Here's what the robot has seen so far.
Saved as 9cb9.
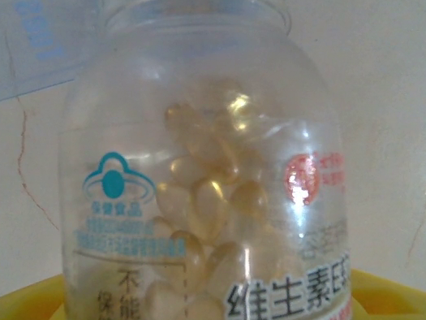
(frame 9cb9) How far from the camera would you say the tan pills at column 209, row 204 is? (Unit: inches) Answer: About 2.2 in
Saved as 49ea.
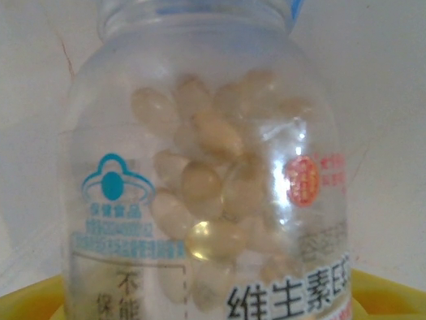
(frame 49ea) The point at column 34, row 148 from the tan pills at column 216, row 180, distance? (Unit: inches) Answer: About 5.9 in
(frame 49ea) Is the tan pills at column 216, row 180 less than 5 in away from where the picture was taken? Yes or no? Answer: Yes
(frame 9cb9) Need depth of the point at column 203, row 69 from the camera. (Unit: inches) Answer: About 2.6 in
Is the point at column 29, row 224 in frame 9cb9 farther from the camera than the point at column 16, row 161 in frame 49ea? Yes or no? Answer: No
